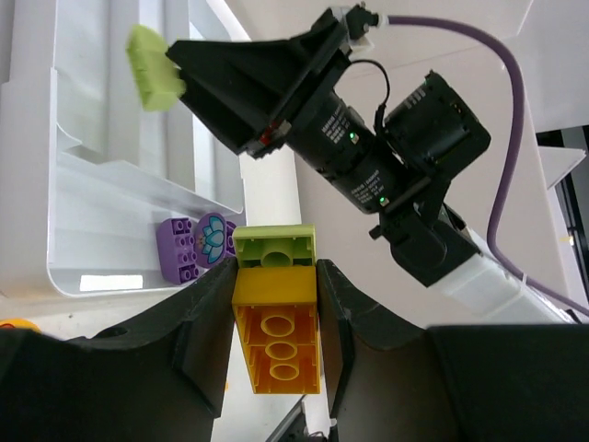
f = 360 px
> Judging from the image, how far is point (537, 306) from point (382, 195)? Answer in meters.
0.192 meters
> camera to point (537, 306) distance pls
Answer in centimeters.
33.9 centimeters
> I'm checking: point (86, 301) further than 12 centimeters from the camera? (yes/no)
yes
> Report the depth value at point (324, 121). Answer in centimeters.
26.9 centimeters
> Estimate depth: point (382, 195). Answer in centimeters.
30.1 centimeters
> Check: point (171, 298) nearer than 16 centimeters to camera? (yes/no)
yes
